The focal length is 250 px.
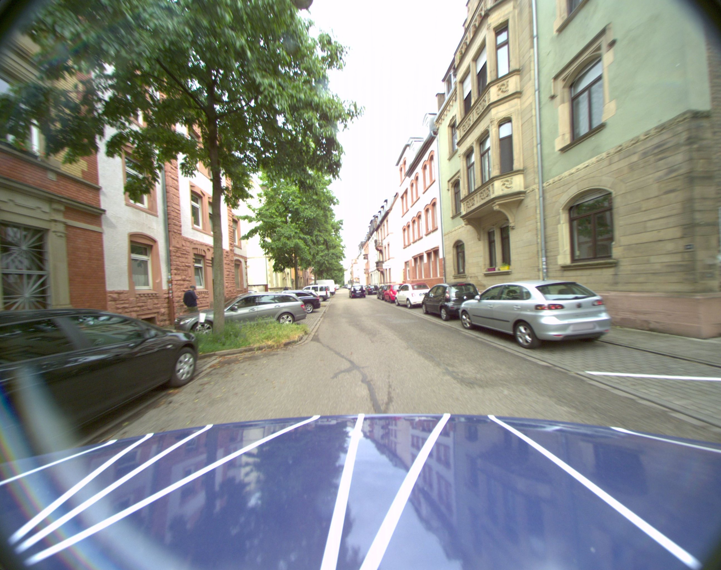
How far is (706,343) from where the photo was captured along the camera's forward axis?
499 cm

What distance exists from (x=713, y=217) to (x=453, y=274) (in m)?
10.9

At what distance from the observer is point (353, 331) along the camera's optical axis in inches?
366

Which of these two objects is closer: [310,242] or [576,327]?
[576,327]

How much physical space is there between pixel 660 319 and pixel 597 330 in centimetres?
229

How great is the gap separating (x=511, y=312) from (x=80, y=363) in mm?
7225

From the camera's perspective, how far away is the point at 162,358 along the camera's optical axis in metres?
3.84

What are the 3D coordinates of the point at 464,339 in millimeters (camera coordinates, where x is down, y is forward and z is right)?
(1490, 7328, 2974)

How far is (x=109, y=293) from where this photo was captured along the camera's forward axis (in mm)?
8663

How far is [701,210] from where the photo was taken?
5056 millimetres

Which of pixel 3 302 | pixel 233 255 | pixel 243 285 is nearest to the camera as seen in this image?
pixel 3 302

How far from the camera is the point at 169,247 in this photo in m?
11.6

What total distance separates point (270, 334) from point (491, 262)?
33.9 feet

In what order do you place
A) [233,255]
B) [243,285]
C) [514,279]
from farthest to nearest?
1. [243,285]
2. [233,255]
3. [514,279]

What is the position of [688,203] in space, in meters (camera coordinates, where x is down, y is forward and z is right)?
(-1.71, 5.13, 6.61)

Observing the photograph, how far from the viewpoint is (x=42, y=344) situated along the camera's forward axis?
2584 millimetres

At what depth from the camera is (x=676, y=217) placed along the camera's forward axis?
5.31 metres

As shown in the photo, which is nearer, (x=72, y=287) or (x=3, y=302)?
(x=3, y=302)

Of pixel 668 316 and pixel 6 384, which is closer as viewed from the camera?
pixel 6 384

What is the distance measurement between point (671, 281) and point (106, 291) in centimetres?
1562

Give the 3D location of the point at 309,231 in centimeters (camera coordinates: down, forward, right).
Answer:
(-528, 2372, -493)

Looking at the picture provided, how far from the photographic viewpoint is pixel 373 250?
175 ft

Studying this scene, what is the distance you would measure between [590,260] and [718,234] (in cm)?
344
